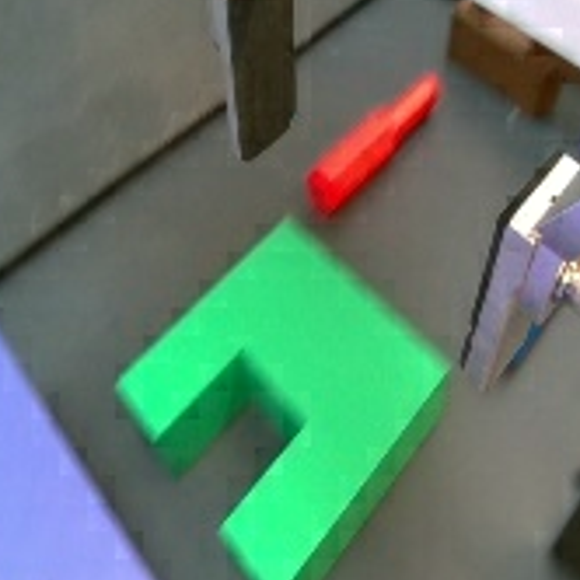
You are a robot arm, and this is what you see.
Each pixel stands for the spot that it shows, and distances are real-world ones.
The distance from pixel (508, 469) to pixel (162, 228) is 8 in.
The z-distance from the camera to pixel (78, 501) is 7 in.
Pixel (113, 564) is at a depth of 7 in.
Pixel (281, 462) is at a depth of 8 in.
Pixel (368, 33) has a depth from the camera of 16 in.
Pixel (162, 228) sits 13 in from the camera.
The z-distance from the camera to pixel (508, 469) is 9 in.
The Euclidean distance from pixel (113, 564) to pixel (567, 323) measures 9 in.
